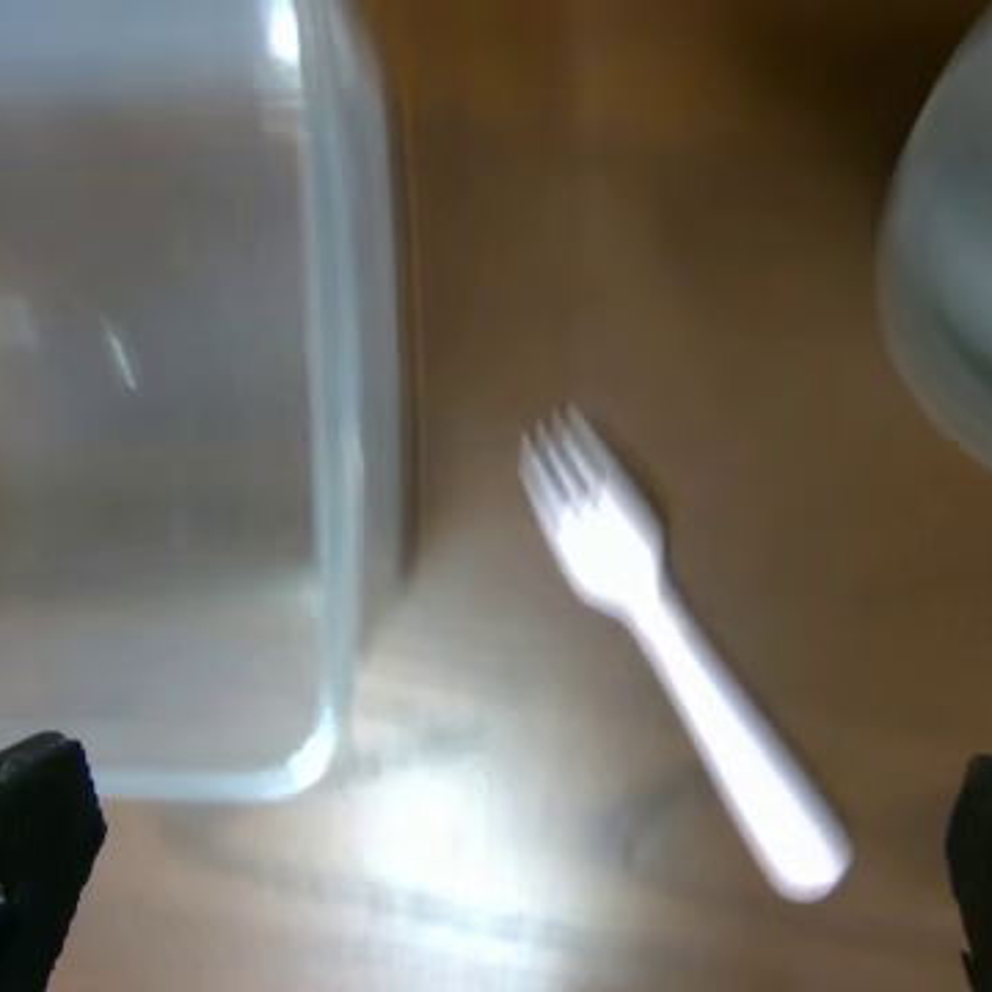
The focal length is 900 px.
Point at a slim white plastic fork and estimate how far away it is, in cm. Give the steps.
Pixel: (593, 513)
Opposite edges: (539, 428), (819, 896)
Size in pixels = √((819 − 539)² + (896 − 428)²) = 545 px
True size ≈ 16.6 cm
Distance from the camera = focal length × true size ÷ size in pixels = 900 × 16.6 ÷ 545 = 27.4 cm
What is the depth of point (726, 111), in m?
0.250
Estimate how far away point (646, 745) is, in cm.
27.5
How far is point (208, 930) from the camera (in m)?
0.300
